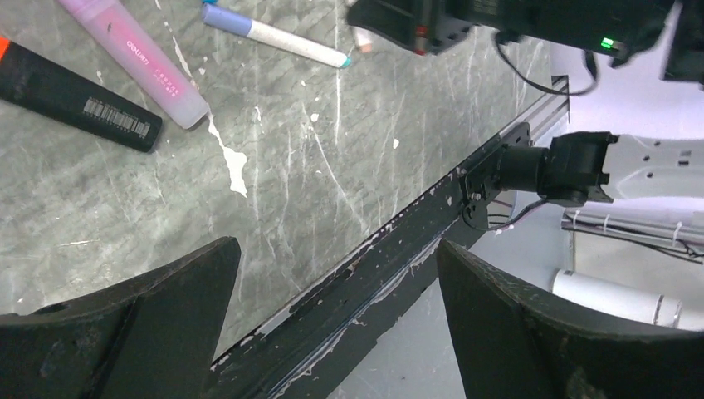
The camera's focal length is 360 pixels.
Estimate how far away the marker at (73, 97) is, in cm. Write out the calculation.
True size ≈ 2.5 cm
Opposite edges: (61, 121), (83, 78)
Apparent size = sqrt((83 - 61)^2 + (121 - 78)^2) = 48 px
Depth = focal length * true size / apparent size = 360 * 2.5 / 48 = 18.8 cm
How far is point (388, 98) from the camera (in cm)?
36.1
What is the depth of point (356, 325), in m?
0.368
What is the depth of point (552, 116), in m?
0.654
